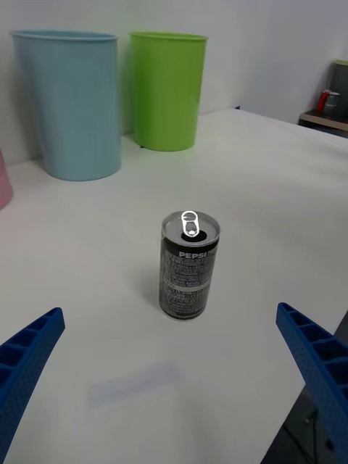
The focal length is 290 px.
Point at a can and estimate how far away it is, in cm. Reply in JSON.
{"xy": [188, 249], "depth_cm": 23.7}
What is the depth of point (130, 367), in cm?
25.4
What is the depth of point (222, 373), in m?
0.254
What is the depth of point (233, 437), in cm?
21.4
